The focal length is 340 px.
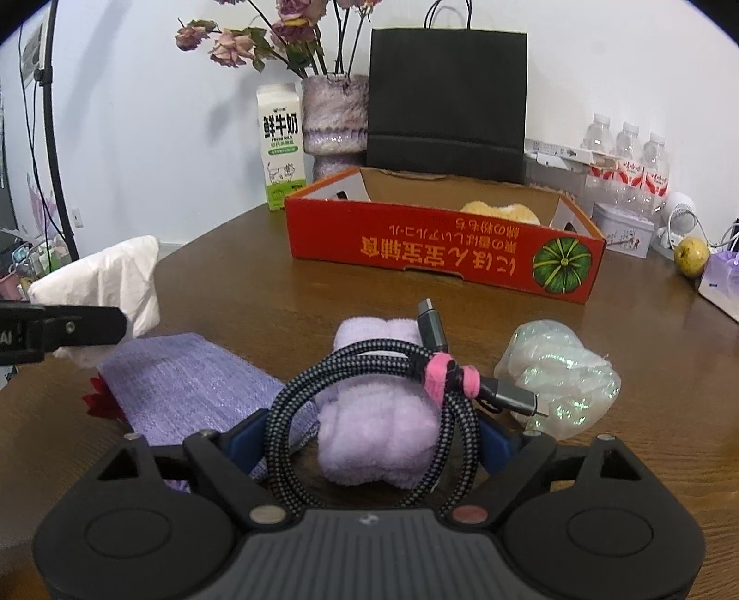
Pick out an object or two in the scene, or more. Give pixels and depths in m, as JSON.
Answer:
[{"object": "red box", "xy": [416, 249], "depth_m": 0.322}]

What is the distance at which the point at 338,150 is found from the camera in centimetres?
51.3

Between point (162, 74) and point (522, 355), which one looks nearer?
point (522, 355)

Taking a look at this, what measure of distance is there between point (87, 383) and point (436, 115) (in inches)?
21.95

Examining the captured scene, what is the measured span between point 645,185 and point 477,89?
34.5cm

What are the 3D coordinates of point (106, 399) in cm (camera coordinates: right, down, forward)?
(-15.4, 3.9, 15.3)

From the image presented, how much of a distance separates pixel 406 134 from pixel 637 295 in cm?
41.1

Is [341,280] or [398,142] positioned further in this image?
[398,142]

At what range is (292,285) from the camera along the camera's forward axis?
324 mm

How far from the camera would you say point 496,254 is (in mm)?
296

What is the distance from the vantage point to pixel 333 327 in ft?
0.867

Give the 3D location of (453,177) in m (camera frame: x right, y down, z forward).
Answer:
(0.125, -0.233, 0.468)

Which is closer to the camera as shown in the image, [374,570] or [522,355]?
[374,570]

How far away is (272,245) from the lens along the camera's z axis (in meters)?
0.415

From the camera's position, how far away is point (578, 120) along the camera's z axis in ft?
1.471

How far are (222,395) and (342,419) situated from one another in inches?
3.12

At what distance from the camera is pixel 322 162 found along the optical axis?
1.789ft

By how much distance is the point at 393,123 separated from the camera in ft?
1.556
